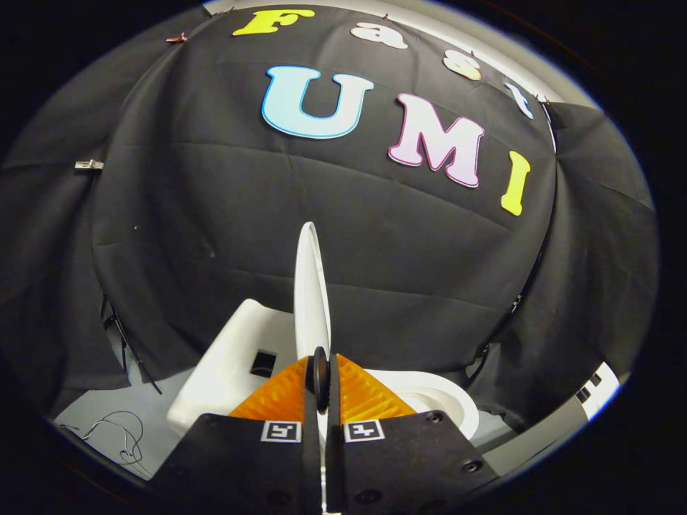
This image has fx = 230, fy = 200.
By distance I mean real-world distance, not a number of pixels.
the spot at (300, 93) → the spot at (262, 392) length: 77 cm
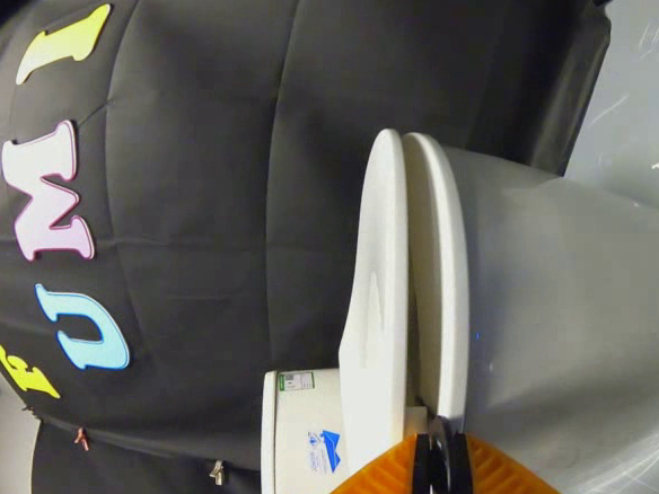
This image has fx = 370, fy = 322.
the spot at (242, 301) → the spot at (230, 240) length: 17 cm
